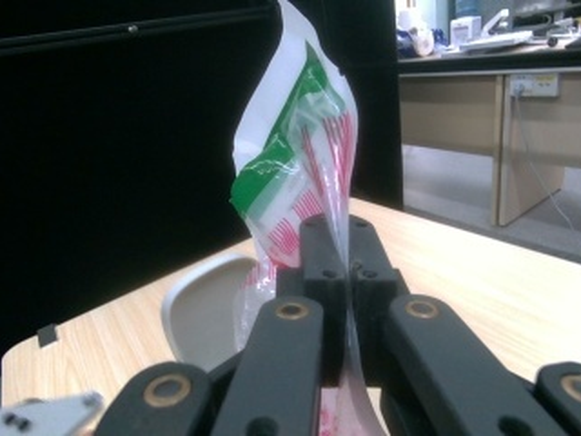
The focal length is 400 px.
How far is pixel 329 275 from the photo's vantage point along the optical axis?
0.271 feet

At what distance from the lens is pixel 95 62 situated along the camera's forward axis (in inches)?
31.57

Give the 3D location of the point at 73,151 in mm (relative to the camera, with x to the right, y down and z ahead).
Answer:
(-445, -136, 812)

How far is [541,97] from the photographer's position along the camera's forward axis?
1511 millimetres

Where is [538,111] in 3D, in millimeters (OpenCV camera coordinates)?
(989, -424, 1552)

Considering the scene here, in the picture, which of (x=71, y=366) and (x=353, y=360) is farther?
(x=71, y=366)

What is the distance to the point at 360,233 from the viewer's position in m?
0.104

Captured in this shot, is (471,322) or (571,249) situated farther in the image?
(571,249)

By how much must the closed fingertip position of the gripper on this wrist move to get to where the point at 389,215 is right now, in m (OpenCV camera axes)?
(0.159, -0.011, 0.562)

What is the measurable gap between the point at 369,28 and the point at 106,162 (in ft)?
3.222

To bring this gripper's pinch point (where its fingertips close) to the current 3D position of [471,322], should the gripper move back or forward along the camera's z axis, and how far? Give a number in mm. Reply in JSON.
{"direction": "forward", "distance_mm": 304}

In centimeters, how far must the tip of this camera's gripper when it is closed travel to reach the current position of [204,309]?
15.6

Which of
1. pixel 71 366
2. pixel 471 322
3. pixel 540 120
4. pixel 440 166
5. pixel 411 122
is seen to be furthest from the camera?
pixel 440 166

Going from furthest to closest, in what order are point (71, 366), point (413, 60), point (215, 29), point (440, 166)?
point (440, 166) → point (413, 60) → point (215, 29) → point (71, 366)

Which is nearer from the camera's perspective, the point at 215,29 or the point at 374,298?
the point at 374,298

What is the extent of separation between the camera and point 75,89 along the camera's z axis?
0.794 metres

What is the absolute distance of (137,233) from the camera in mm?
901

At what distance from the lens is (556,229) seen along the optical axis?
1.801m

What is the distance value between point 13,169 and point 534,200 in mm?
2084

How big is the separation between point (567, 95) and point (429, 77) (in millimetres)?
580

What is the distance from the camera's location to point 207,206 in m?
0.968

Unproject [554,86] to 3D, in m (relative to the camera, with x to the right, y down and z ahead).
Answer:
(0.989, -0.493, 1.454)

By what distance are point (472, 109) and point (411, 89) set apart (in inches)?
13.24

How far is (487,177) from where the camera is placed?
7.517ft

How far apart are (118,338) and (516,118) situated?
1.719m

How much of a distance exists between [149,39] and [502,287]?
0.814 meters

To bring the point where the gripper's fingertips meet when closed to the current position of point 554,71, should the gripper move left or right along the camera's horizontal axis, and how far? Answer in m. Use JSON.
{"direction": "right", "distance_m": 0.946}
